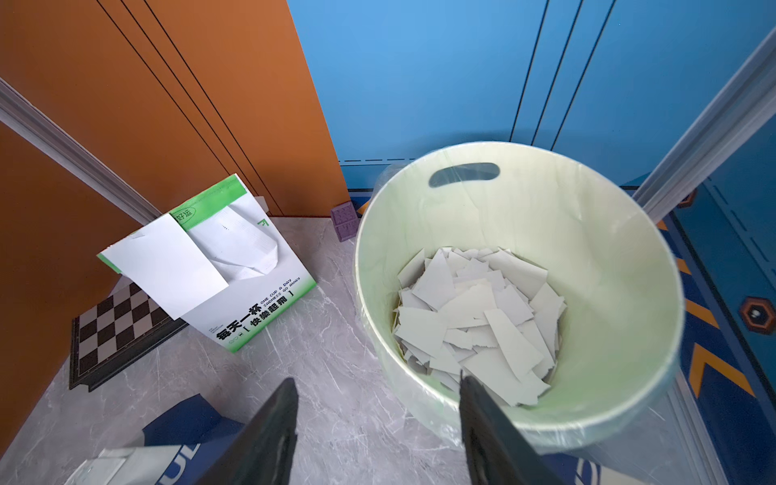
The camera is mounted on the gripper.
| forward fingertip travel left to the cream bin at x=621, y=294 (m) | 0.15 |
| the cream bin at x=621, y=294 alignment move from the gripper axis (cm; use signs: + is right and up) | (23, -7) |
